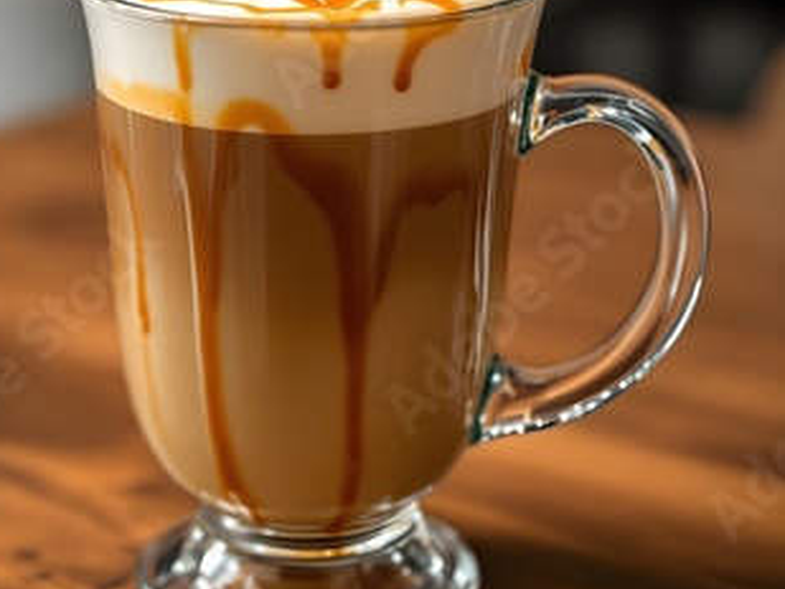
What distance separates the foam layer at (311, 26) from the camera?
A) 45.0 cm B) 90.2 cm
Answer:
A) 45.0 cm
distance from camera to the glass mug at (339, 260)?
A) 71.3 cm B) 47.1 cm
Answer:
B) 47.1 cm
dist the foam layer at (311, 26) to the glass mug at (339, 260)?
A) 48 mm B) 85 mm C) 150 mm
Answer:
A) 48 mm
